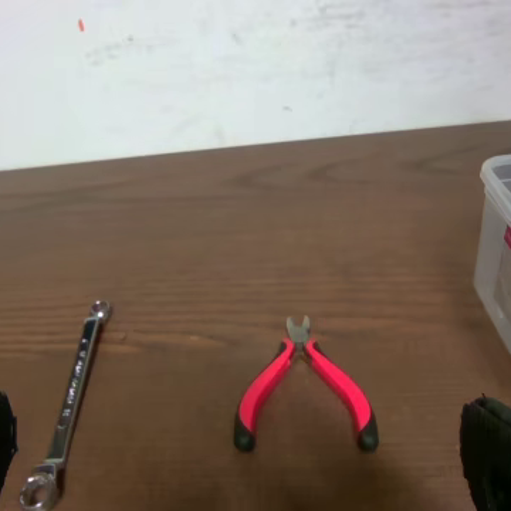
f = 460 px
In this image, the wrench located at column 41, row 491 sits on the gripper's left.
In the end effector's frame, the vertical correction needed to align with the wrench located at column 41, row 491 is 15.3 centimeters down.
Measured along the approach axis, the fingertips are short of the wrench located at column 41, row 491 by 9.7 centimeters.
